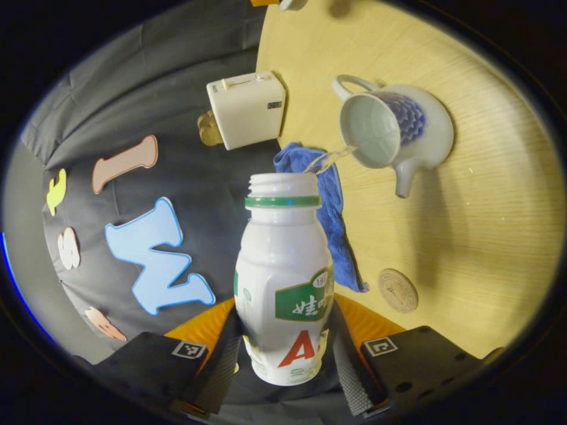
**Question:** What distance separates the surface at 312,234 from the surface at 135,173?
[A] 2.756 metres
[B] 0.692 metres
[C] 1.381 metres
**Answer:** [B] 0.692 metres

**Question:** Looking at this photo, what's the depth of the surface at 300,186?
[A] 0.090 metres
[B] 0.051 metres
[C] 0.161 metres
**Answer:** [A] 0.090 metres

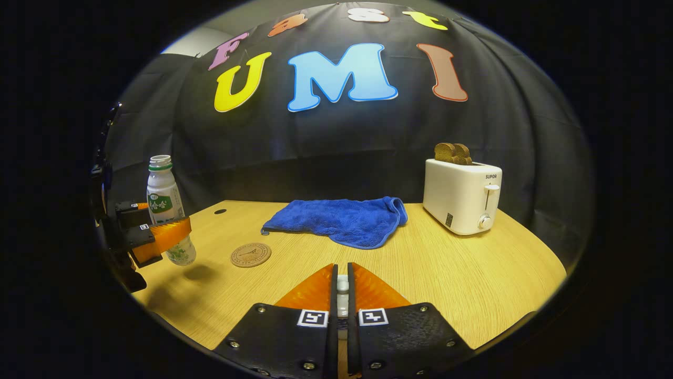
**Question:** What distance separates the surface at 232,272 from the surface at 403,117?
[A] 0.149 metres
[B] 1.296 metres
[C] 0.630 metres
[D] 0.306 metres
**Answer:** [C] 0.630 metres

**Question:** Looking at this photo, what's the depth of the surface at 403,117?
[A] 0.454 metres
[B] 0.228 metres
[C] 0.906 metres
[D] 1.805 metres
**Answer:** [A] 0.454 metres

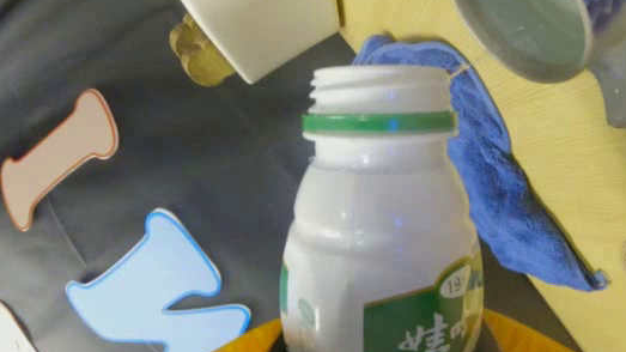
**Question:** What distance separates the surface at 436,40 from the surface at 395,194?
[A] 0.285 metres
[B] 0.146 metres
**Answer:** [A] 0.285 metres

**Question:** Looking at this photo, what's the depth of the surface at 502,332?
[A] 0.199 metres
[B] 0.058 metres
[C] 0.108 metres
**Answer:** [C] 0.108 metres

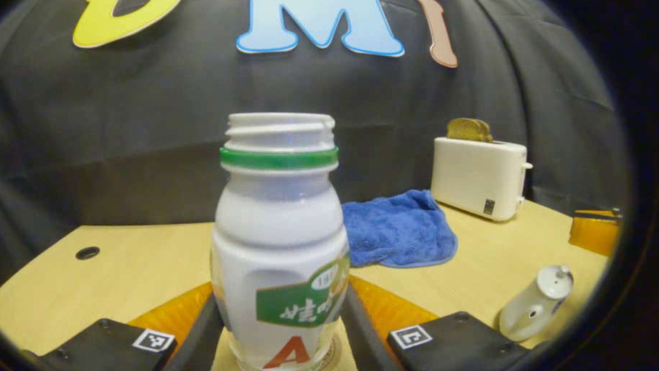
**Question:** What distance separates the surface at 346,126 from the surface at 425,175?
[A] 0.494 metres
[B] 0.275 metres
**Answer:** [B] 0.275 metres

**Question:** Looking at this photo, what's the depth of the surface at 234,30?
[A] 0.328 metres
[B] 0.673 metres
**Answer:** [A] 0.328 metres

